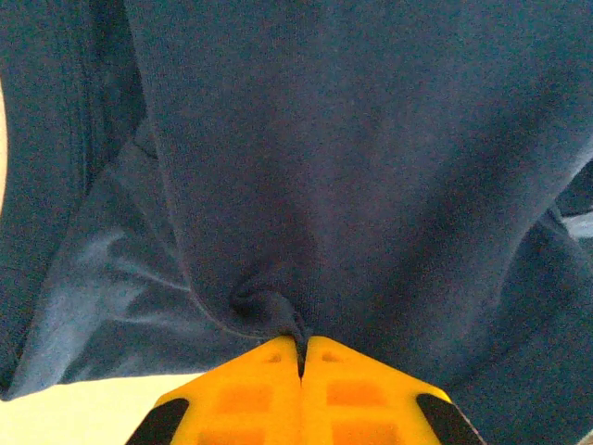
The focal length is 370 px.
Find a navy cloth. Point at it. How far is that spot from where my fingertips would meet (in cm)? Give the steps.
Where the fingertips would meet: at (303, 357), depth ≈ 9.4 cm
Navy cloth: at (343, 171), depth ≈ 12.4 cm
Forward = object depth - fingertip depth = 12.4 - 9.4 = 3.0 cm
Right of the fingertips ≈ 1.4 cm
Down from the fingertips ≈ -5.2 cm
Distance = √(forward² + right² + down²) = √(3.0² + 1.4² + (-5.2)²) = 6.2 cm
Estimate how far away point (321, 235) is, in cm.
12.8
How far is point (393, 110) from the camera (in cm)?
12.3
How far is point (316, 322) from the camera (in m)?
0.133
